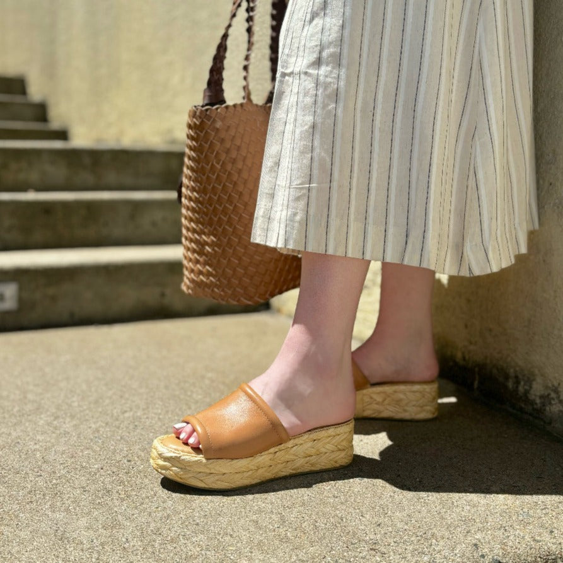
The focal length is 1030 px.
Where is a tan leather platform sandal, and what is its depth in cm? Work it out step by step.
Location: (249, 446)
Edges: (150, 453), (351, 442)
Span in the image = sqrt((351 - 150)^2 + (453 - 442)^2) = 201 px
True span: about 24.5 cm
Distance from the camera = focal length * true span / span in the image = 1030 * 24.5 / 201 = 125.5 cm
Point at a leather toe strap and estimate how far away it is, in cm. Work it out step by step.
Location: (237, 426)
Edges: (183, 421), (280, 422)
Span in the image = sqrt((280 - 183)^2 + (422 - 421)^2) = 97 px
True span: about 11.8 cm
Distance from the camera = focal length * true span / span in the image = 1030 * 11.8 / 97 = 125.3 cm
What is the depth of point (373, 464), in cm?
133.1
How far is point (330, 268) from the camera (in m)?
1.270
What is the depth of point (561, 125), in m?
1.406
